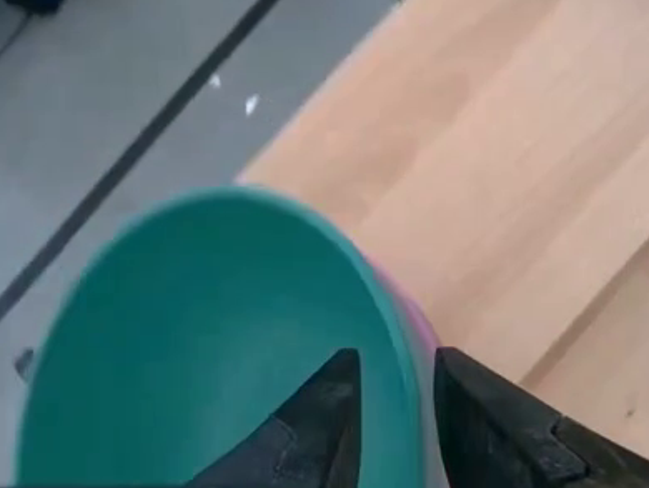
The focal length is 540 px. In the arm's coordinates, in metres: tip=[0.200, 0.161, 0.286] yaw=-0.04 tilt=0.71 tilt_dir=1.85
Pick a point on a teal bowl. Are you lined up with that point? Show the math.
Teal bowl: at (205, 357)
Spot straight below the gripper: (468, 418)
Gap right in the picture ~ -0.086 m
Gap up in the picture ~ 0.018 m
Picture right, in the arm's axes = (cos(yaw), sin(yaw)) = (cos(-0.04), sin(-0.04)) = (0.999, -0.040)
Picture up, in the arm's axes = (-sin(yaw), cos(yaw)) = (0.040, 0.999)
Move = gap right * picture right + gap up * picture up = -0.086 * (0.999, -0.040) + 0.018 * (0.040, 0.999) = (-0.085, 0.021) m
New position = tip + move = (0.200, 0.161) + (-0.085, 0.021) = (0.115, 0.182) m
Length of the move = sqrt((-0.085)**2 + 0.021**2) = 0.088 m
Lined up (within 0.02 m)? 0.088 >= 0.02, so no
